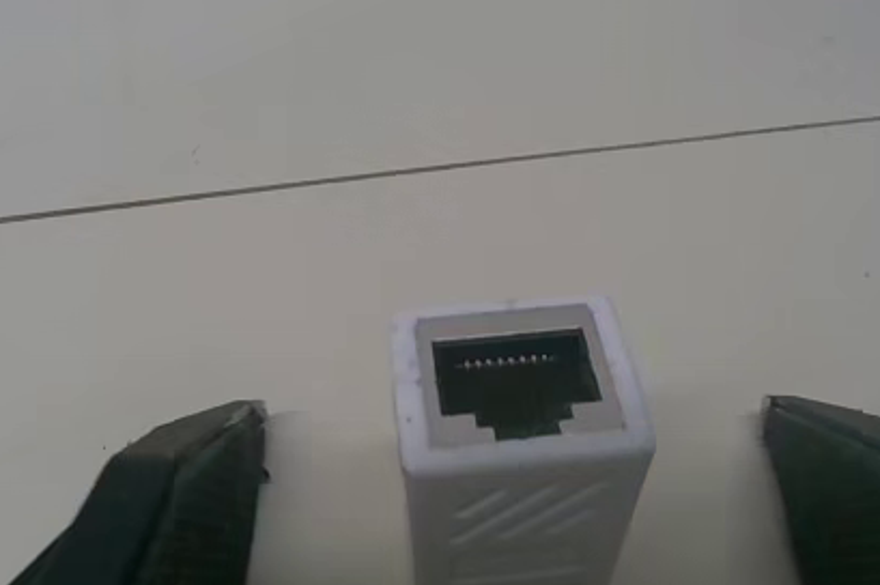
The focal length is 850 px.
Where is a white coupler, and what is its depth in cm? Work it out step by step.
Position in the image: (519, 467)
Edge pixels: (406, 483), (650, 459)
Apparent size = sqrt((650 - 406)**2 + (483 - 459)**2) = 245 px
True size ~ 2.2 cm
Depth = focal length * true size / apparent size = 850 * 2.2 / 245 = 7.6 cm
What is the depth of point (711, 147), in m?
0.15
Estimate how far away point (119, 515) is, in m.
0.07
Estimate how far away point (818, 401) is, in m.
0.11
